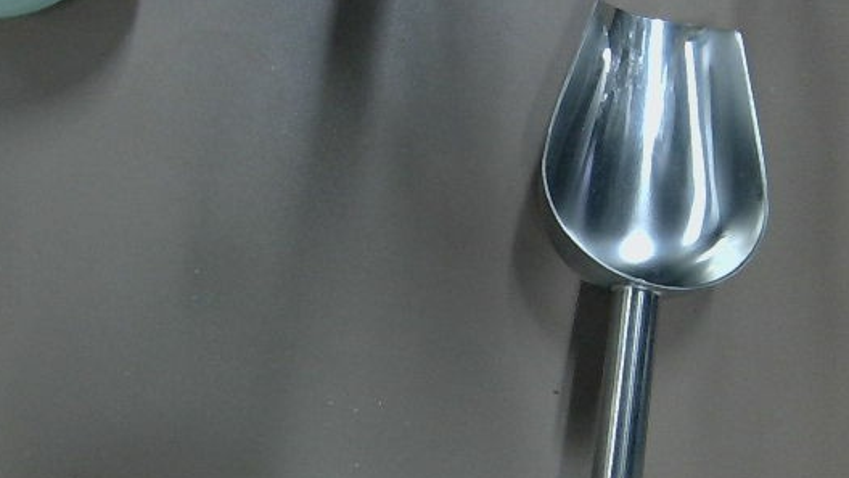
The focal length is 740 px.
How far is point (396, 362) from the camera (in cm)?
33.5
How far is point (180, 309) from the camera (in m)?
0.332
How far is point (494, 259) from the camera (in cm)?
34.4
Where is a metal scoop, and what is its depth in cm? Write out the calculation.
Location: (655, 168)
Endpoints: (576, 270), (756, 245)
Apparent span = sqrt((756 - 576)**2 + (270 - 245)**2) = 182 px
Actual span ~ 7.4 cm
Distance from the camera = focal length * actual span / apparent span = 740 * 7.4 / 182 = 30.1 cm
